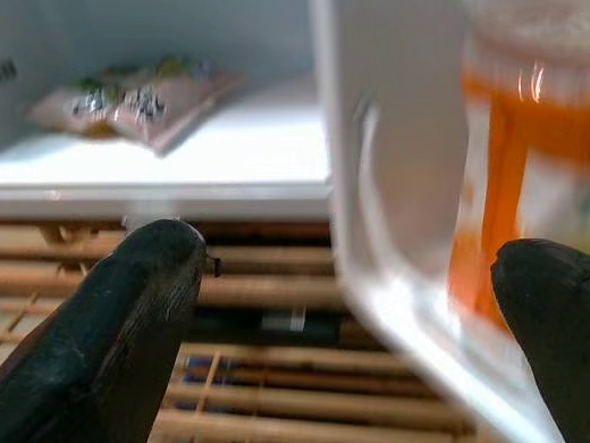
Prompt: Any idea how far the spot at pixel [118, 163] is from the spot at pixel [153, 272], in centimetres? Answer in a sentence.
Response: The distance is about 33.3 centimetres.

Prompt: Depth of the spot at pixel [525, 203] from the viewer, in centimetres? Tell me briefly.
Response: Maybe 12.5 centimetres.

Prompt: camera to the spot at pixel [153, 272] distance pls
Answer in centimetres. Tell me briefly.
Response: Somewhere near 7.7 centimetres.

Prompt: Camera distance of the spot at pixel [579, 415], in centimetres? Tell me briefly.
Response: 7.3 centimetres or so.

